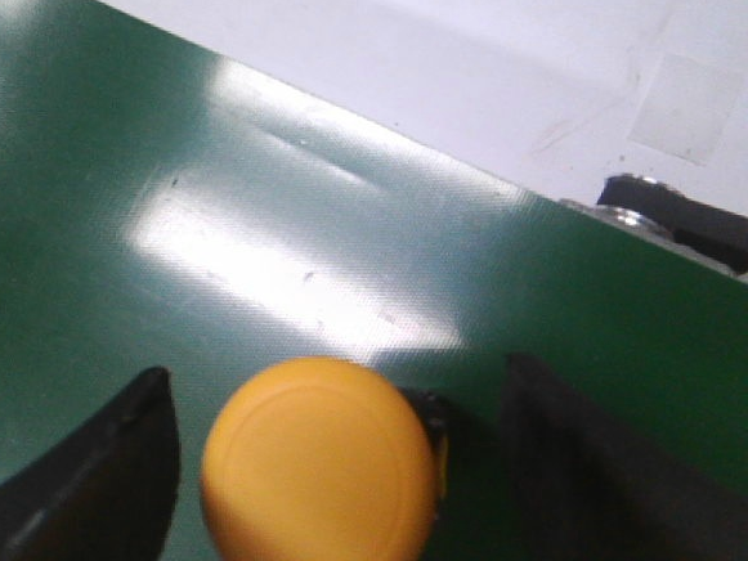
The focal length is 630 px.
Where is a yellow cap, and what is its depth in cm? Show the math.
Pixel: (319, 463)
Opposite edges: (204, 459), (434, 459)
Size in pixels = 434 - 204 = 230 px
Physical size ≈ 3.5 cm
Depth = focal length × physical size / size in pixels = 630 × 3.5 / 230 = 9.6 cm
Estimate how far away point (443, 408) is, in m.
0.17
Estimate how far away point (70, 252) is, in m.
0.20
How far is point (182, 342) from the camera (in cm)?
18.6
